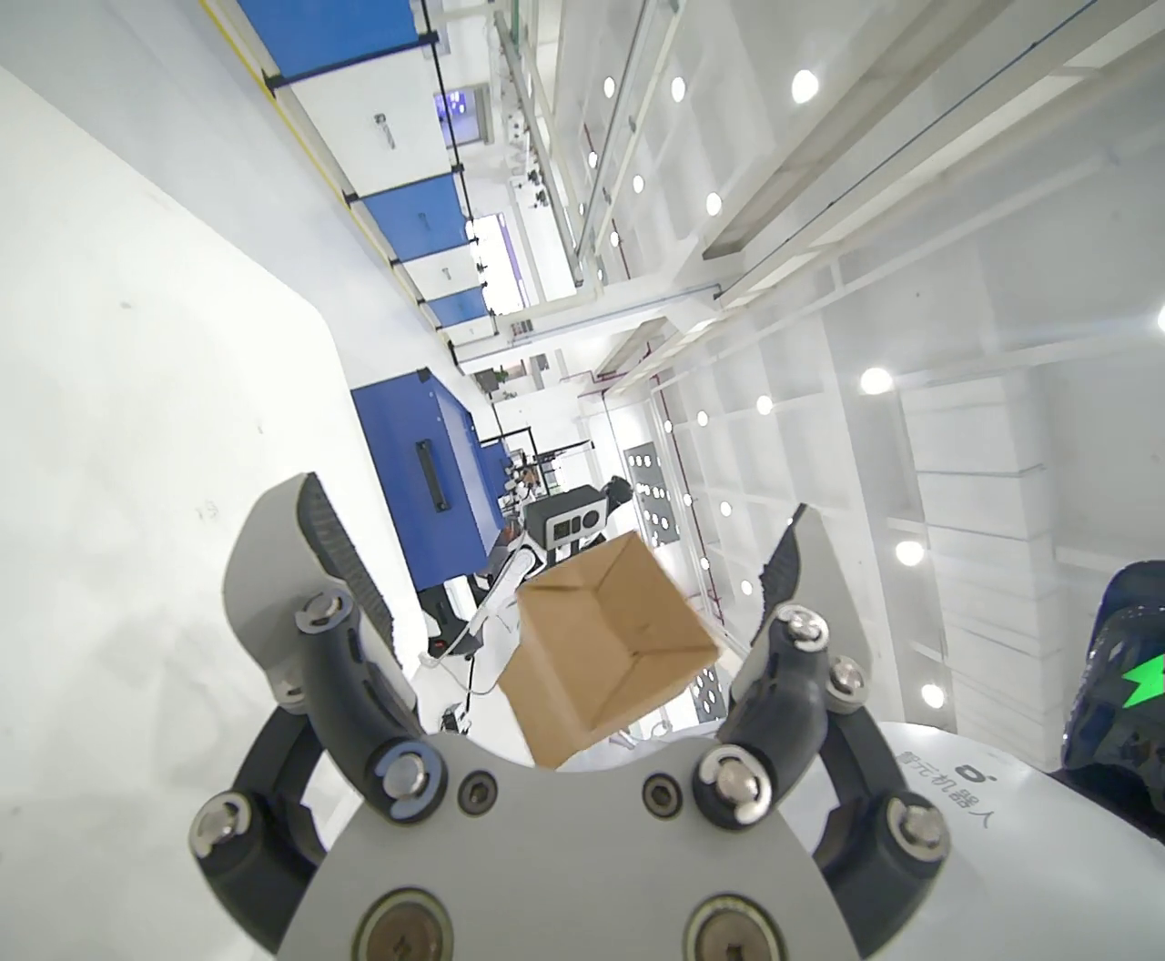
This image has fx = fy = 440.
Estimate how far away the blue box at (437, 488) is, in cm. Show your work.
Physical span ≈ 39.3 cm
Edges: (401, 376), (465, 573)
Span in the image = √((465 − 401)² + (573 − 376)²) = 207 px
Depth = focal length × physical span / span in the image = 440 × 39.3 / 207 = 83.5 cm
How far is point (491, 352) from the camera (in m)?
5.93
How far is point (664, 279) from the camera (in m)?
5.47
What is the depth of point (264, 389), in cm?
47.4
